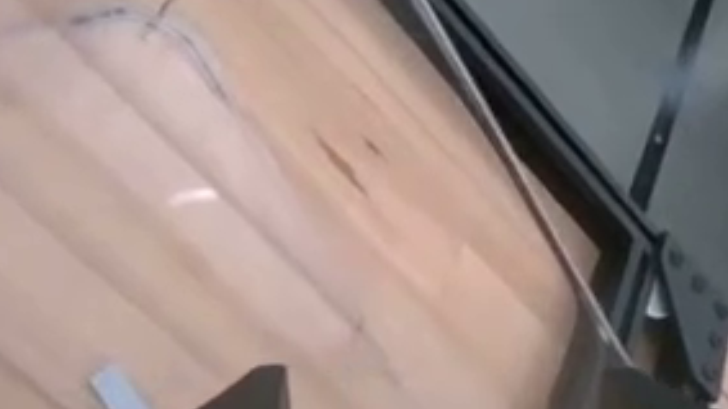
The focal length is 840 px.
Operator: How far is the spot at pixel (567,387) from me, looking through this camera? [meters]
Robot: The spot at pixel (567,387) appears at a camera distance of 0.363 meters.
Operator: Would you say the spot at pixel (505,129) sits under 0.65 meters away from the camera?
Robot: yep
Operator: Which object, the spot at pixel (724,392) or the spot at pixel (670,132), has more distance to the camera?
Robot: Looking at the spot at pixel (724,392) and the spot at pixel (670,132), the one further back is the spot at pixel (670,132).
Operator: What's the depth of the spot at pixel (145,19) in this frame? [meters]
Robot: The camera sees the spot at pixel (145,19) at a depth of 0.292 meters.
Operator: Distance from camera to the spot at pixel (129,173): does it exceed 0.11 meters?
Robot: yep
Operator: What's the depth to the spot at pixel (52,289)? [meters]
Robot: From where the picture was taken, the spot at pixel (52,289) is about 0.240 meters away.
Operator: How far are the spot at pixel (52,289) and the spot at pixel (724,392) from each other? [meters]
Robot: In the real scene, the spot at pixel (52,289) and the spot at pixel (724,392) are separated by 0.330 meters, point to point.
